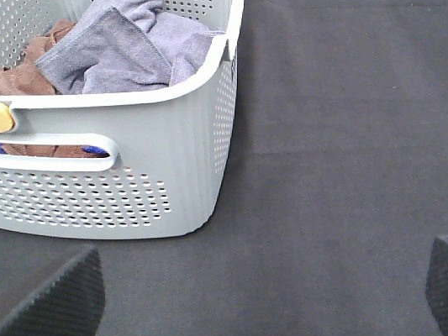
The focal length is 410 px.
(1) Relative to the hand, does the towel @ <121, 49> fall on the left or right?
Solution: left
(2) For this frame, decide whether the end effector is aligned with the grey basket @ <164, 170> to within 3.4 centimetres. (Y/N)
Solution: N
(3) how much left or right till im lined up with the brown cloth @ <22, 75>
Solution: 25.4 centimetres to the left
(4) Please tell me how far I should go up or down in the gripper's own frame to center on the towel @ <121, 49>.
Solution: 2.8 centimetres up
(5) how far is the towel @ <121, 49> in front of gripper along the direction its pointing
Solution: 34.9 centimetres
